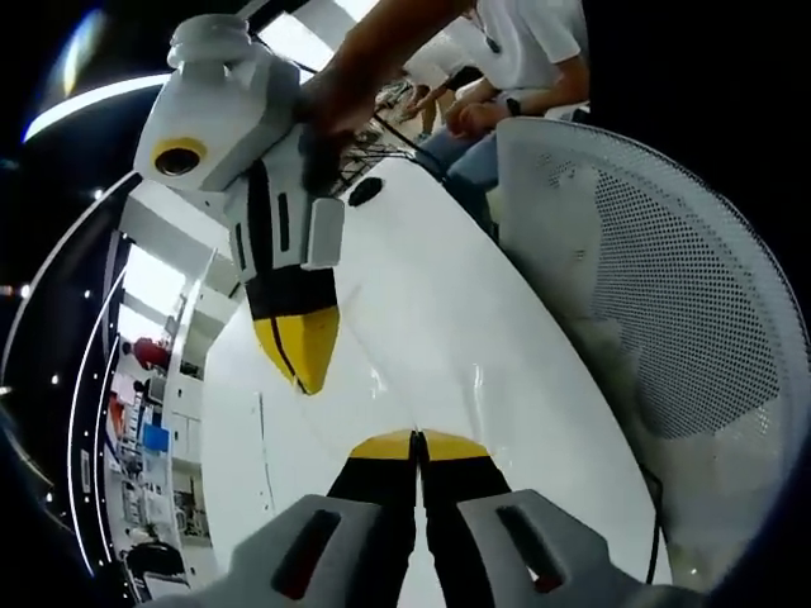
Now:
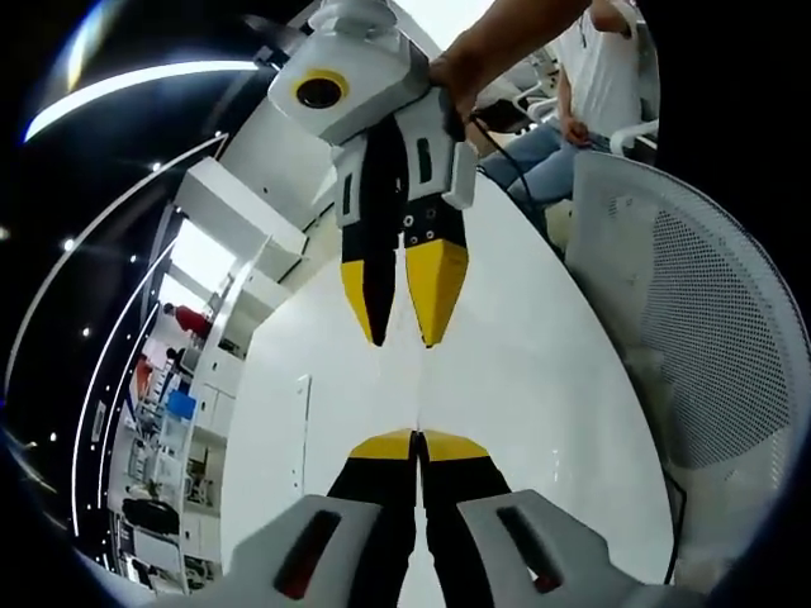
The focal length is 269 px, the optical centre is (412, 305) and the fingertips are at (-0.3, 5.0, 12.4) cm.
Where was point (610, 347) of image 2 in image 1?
[559, 331]
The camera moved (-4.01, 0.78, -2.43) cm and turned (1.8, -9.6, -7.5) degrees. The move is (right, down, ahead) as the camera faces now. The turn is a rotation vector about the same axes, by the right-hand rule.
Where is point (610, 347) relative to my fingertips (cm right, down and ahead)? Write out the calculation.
Match in image 1: (559, 331)
Lens distortion: too large to triangulate
Estimated depth ≈ 24.7 cm
Right of the camera ≈ 23.0 cm
Down from the camera ≈ 4.9 cm
Offset = (right, down, depth) - fingertips = (23.0, 4.9, 24.7) - (-0.3, 5.0, 12.4) = (23.3, -0.1, 12.3) cm
Between the fingers? no
